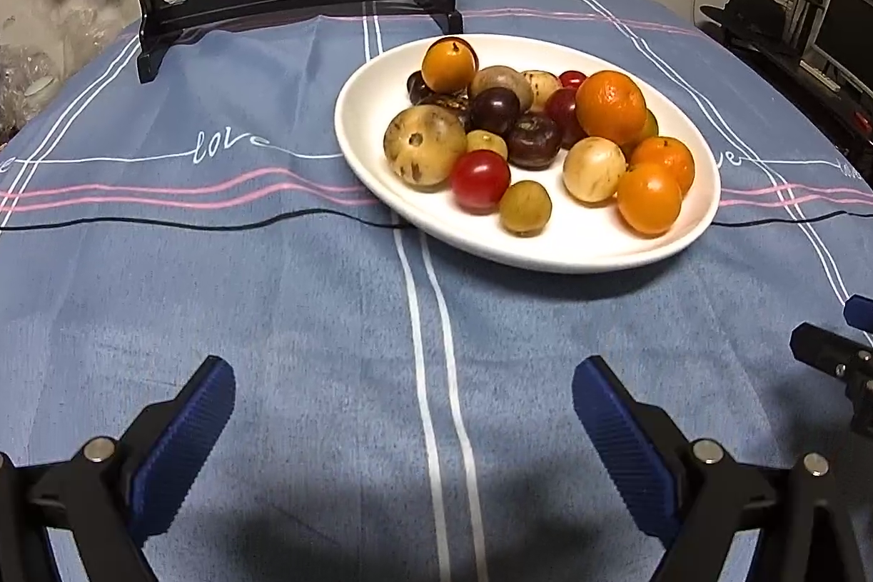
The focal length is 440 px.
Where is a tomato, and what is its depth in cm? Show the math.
Pixel: (479, 181)
Edges: (462, 206), (495, 153)
Size in pixels = √((495 - 462)² + (206 - 153)²) = 62 px
True size ≈ 3.4 cm
Depth = focal length · true size / size in pixels = 440 · 3.4 / 62 = 24.1 cm
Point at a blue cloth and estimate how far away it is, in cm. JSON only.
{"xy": [403, 506], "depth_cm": 13.9}
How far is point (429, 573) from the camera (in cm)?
12.0
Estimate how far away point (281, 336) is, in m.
0.19
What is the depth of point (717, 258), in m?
0.21
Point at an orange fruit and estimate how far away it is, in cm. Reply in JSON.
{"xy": [609, 100], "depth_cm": 22.3}
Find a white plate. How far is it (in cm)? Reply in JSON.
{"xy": [582, 238], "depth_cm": 22.5}
